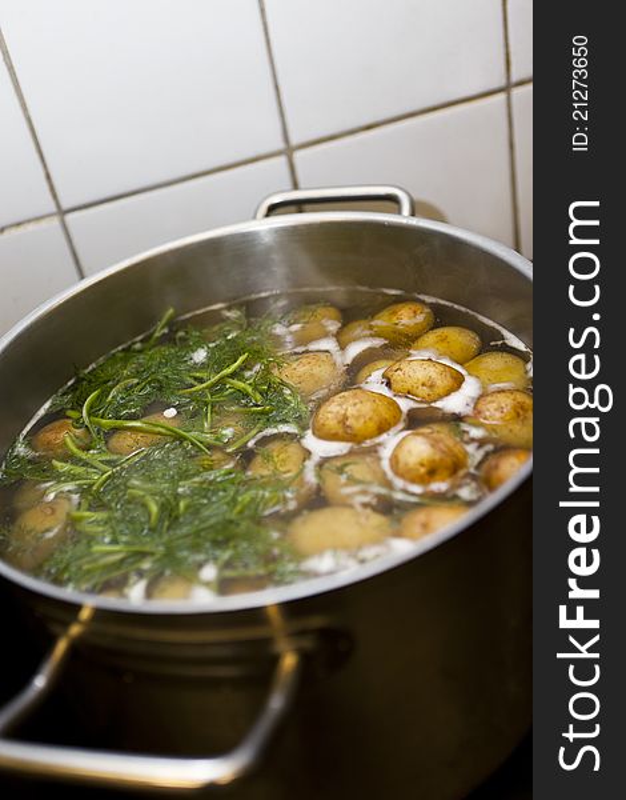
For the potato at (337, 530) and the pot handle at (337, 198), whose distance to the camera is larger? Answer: The pot handle
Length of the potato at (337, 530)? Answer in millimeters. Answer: 55 mm
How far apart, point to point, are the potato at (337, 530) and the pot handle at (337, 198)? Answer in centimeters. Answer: 24.8 cm
